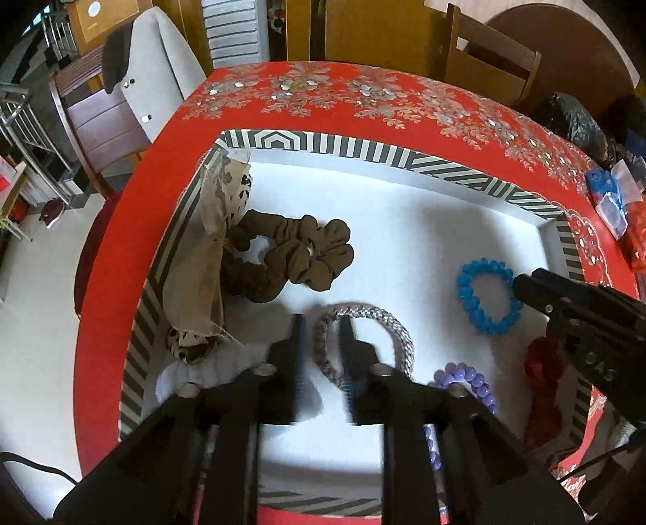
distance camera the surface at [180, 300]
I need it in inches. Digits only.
4

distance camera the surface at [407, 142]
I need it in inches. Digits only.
9

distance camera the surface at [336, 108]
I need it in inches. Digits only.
9

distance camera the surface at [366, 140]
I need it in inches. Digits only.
6

